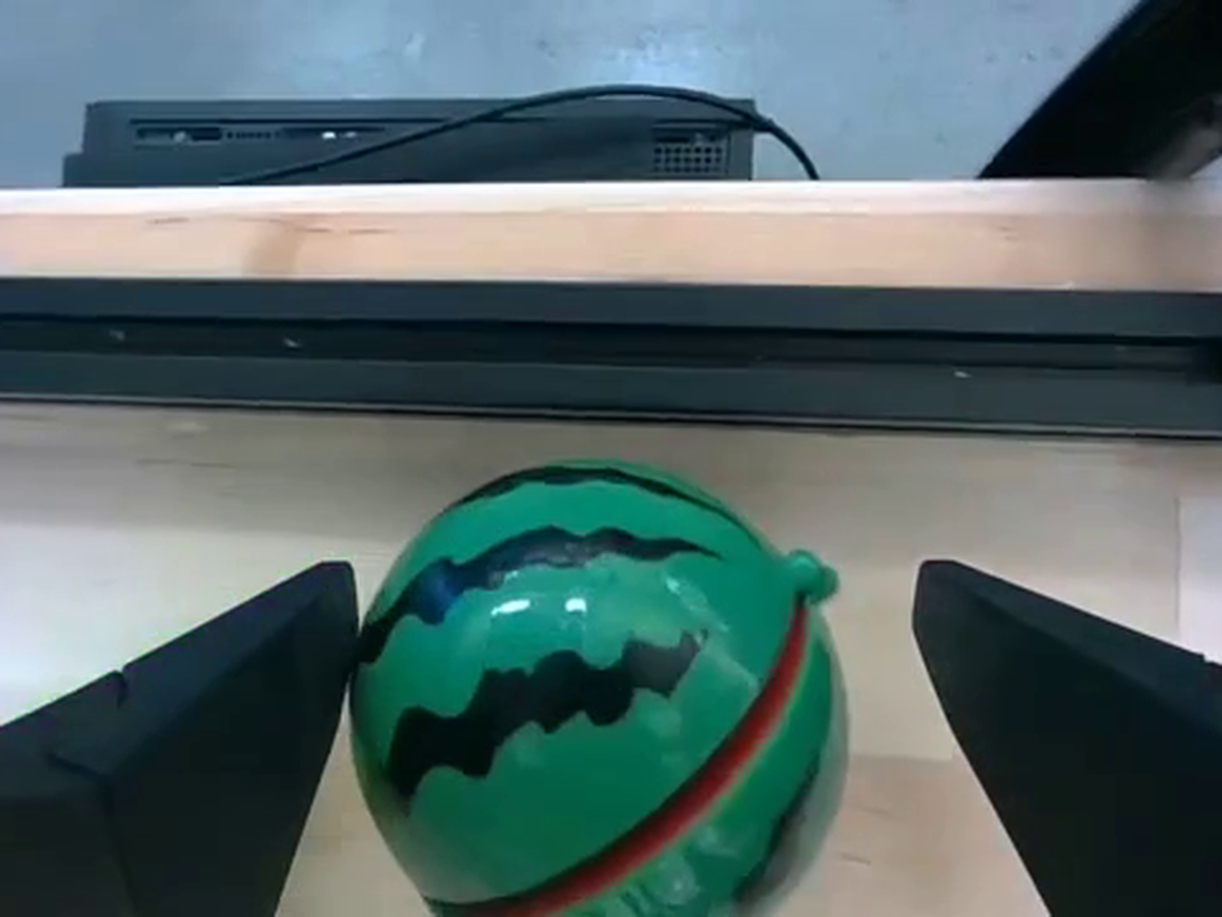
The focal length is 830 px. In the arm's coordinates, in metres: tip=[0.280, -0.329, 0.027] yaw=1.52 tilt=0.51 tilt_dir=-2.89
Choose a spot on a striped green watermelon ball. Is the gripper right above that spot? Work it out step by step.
Striped green watermelon ball: at (599, 689)
Going straight down, the gripper lands at: (661, 597)
Gap right in the picture ≈ -0.005 m
Gap up in the picture ≈ -0.008 m
Picture right, in the arm's axes = (cos(yaw), sin(yaw)) = (cos(1.52), sin(1.52)) = (0.051, 0.999)
Picture up, in the arm's axes = (-sin(yaw), cos(yaw)) = (-0.999, 0.051)
Move = gap right × picture right + gap up × picture up = -0.005 × (0.051, 0.999) + (-0.008) × (-0.999, 0.051) = (0.008, -0.005) m
Target = tip + move = (0.280, -0.329) + (0.008, -0.005) = (0.288, -0.334) m
Length of the move = √(0.008² + (-0.005)²) = 0.009 m
Lined up (within 0.02 m)? 0.009 < 0.02, so yes
